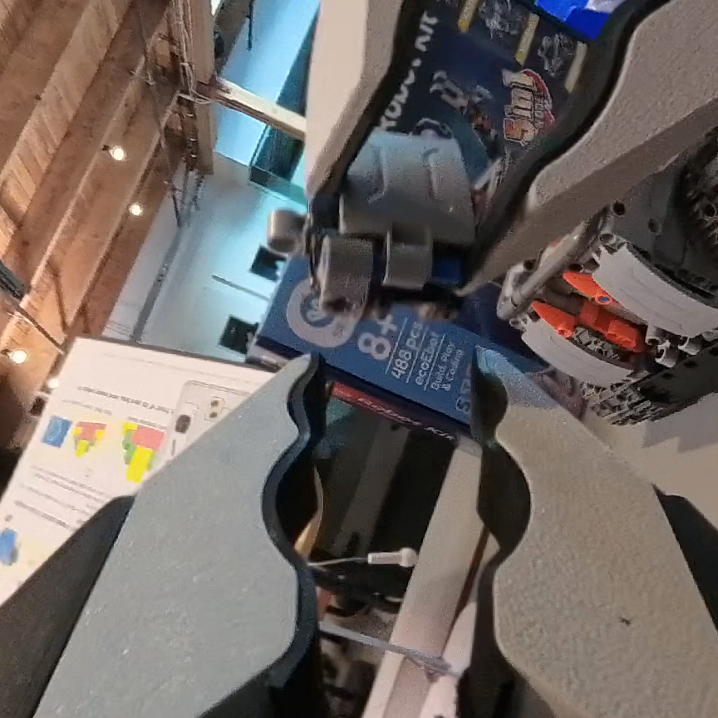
For my depth test, please say which of the surface at [21, 282] and the surface at [584, 554] is the farther object. Answer: The surface at [21, 282].
Camera-to-surface at [630, 256] range? Answer: 10.0 in.
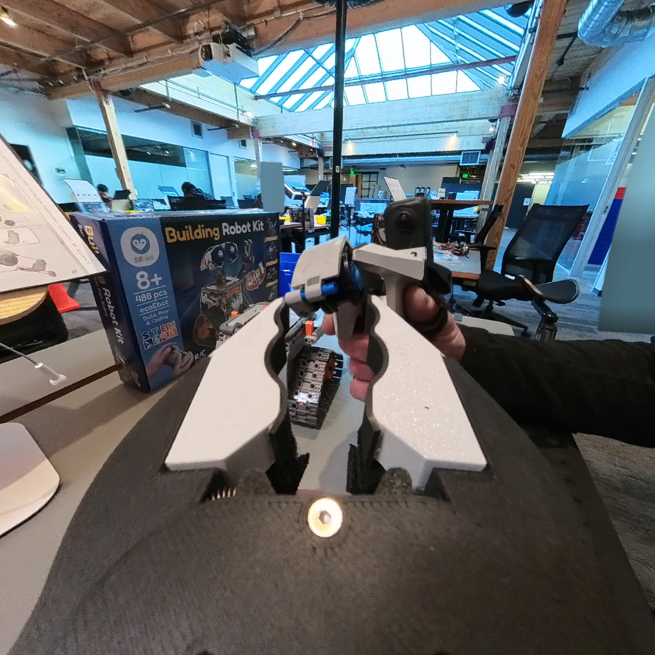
For my depth test, please say which of the surface at [564, 25] and the surface at [636, 402] is the farther object. Answer: The surface at [564, 25].
Camera-to-surface at [300, 236] range? Answer: 129.7 in.
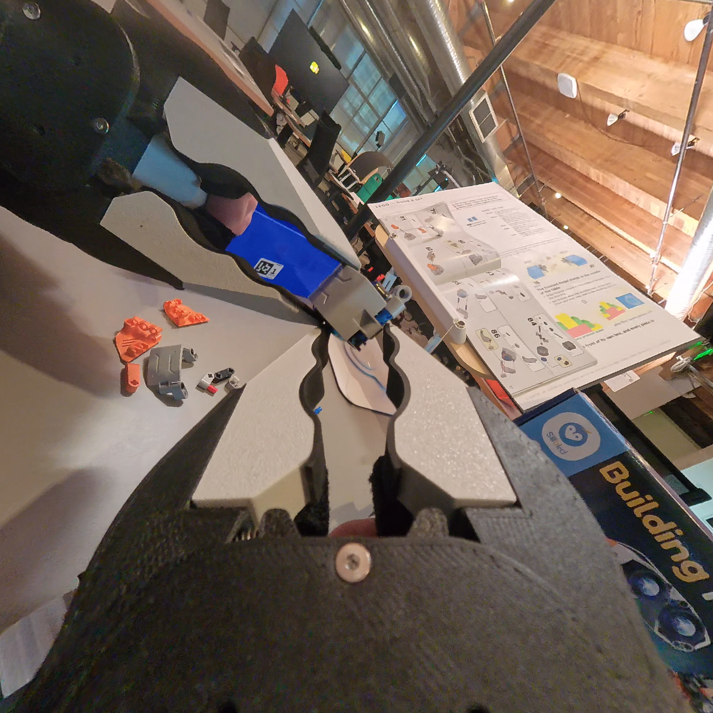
For my depth test, please say which of the surface at [582, 10] and the surface at [196, 141] is the farther object. Answer: The surface at [582, 10].
Camera-to-surface at [45, 414] range? Answer: 7.0 in.
